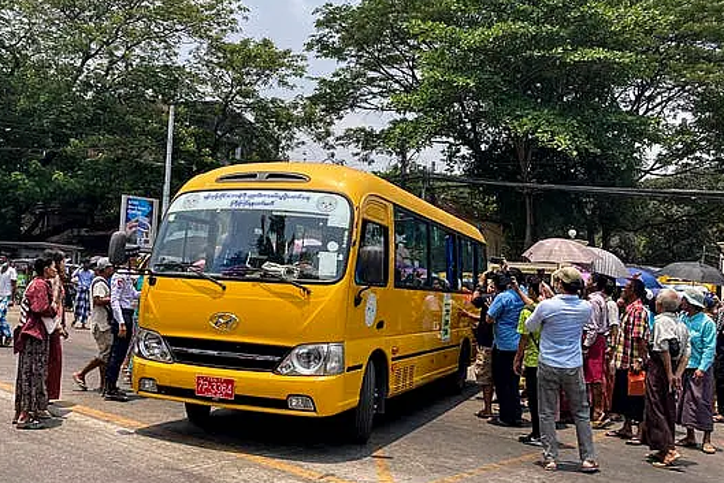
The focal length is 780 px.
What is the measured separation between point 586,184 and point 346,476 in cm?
2897

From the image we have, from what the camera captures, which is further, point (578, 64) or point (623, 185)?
point (623, 185)

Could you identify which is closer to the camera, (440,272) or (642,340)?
(642,340)

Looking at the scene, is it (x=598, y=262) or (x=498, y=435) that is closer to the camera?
(x=498, y=435)

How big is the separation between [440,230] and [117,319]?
4.56 m

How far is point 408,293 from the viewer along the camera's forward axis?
9.17m

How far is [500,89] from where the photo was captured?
92.0ft

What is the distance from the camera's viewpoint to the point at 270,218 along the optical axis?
753 cm

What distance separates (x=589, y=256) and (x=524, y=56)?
11524 millimetres

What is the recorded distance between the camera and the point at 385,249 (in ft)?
27.2

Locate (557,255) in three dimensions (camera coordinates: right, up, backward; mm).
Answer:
(4406, -309, -17786)

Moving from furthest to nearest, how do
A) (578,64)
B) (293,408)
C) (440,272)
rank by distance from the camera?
(578,64) > (440,272) > (293,408)

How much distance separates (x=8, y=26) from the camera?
113 feet

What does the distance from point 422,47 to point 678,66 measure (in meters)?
10.1

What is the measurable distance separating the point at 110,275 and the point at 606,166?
85.3ft

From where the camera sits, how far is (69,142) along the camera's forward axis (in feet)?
111

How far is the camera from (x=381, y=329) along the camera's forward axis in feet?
26.7

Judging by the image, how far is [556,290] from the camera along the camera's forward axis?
7922mm

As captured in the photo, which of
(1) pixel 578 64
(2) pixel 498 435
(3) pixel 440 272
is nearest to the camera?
(2) pixel 498 435

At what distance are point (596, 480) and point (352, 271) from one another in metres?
2.88

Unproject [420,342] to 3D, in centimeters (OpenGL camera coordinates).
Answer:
(74, -128, -987)

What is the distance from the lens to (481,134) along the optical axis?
33.8 metres

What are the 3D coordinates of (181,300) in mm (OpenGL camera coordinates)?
(-1697, -553, -7289)
